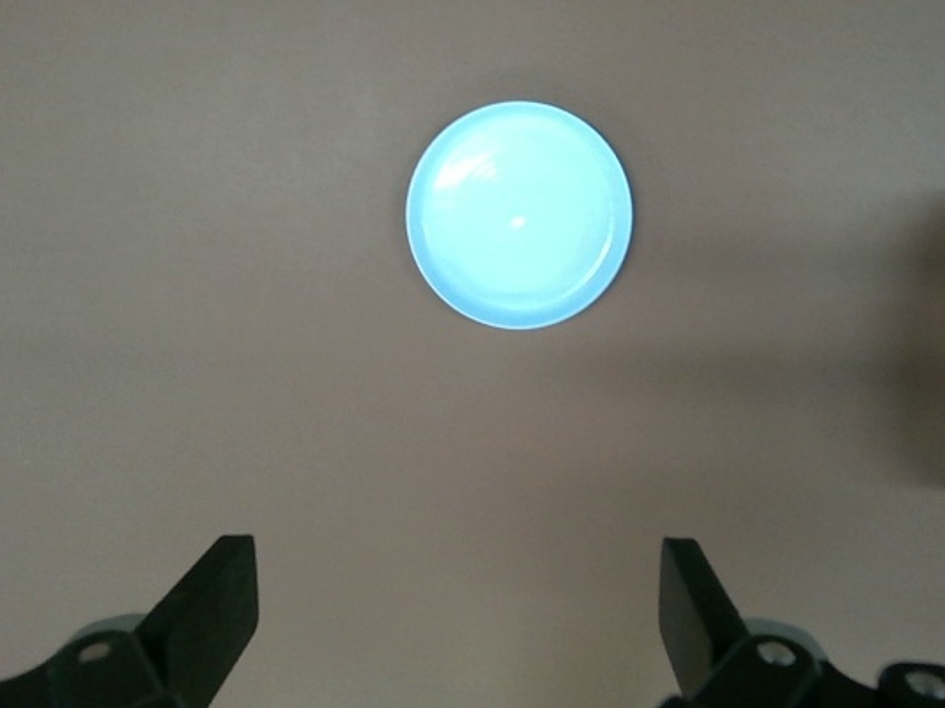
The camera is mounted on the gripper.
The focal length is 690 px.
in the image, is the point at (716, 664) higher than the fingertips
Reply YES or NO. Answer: NO.
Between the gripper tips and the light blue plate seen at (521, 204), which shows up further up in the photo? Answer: The light blue plate seen at (521, 204) is further up in the photo.
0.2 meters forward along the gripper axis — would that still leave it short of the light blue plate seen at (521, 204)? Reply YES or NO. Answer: YES
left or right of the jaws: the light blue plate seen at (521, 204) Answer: Right, that's it.
